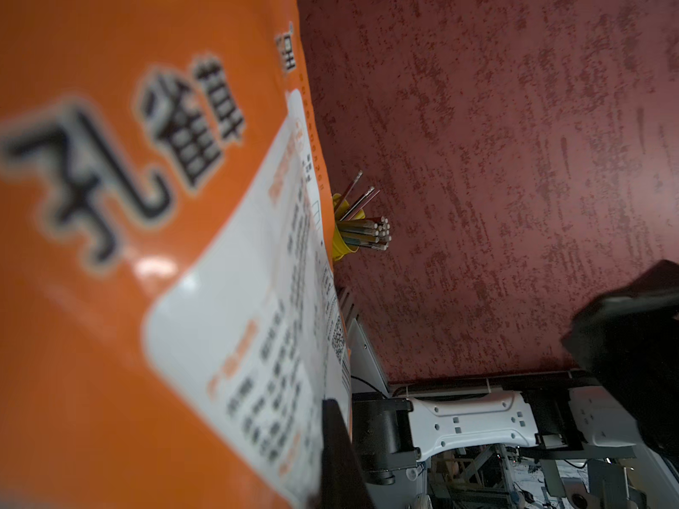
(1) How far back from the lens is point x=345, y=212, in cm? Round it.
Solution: The depth is 48 centimeters.
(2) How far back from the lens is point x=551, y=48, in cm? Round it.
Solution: The depth is 43 centimeters.
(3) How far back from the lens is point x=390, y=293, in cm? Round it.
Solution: The depth is 66 centimeters.
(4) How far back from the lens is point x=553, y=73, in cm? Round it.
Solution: The depth is 44 centimeters.
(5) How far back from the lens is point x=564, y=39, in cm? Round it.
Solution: The depth is 43 centimeters.
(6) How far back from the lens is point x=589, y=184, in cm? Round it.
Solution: The depth is 49 centimeters.
